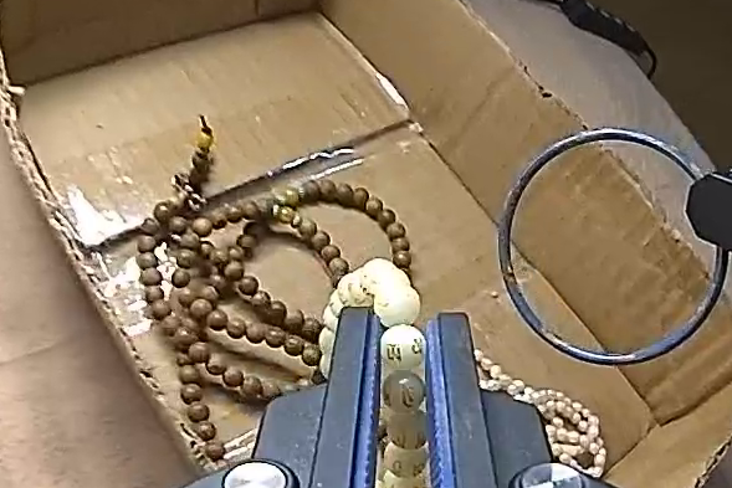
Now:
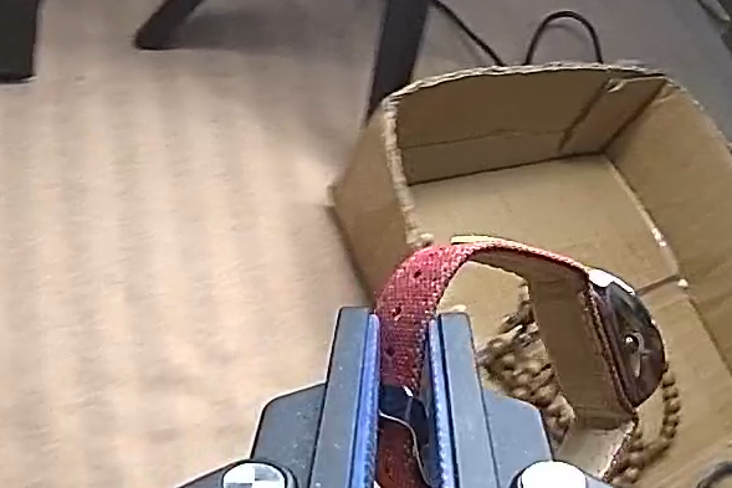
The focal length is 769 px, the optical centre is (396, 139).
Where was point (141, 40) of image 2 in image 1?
out of view
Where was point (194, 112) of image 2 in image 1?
out of view
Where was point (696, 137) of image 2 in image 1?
out of view
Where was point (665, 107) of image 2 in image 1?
out of view
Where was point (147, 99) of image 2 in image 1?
out of view
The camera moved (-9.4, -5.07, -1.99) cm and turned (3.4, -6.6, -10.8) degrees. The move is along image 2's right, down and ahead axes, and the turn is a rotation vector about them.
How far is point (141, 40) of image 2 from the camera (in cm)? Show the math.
Match in image 1: out of view, so can't triangulate
Depth ≈ 32.6 cm
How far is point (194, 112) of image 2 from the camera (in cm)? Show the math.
Match in image 1: out of view, so can't triangulate
Depth ≈ 31.5 cm
